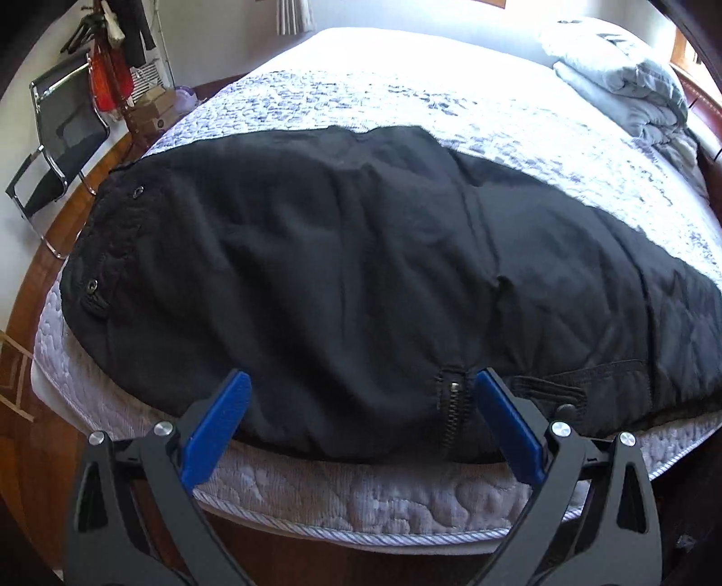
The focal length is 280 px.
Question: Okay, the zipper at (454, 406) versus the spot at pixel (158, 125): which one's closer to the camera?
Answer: the zipper at (454, 406)

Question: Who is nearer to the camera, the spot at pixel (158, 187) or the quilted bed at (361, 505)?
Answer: the quilted bed at (361, 505)

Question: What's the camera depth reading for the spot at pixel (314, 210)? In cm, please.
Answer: 15.7 centimeters

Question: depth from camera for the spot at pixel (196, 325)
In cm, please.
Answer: 14.1 centimeters

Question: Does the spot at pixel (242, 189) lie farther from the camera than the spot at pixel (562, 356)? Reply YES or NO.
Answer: YES

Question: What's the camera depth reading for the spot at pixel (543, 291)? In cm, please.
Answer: 13.3 centimeters

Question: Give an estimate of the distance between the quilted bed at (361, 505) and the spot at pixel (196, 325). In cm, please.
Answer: 14.0 centimeters

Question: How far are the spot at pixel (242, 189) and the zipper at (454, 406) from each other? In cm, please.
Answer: 18.0 centimeters

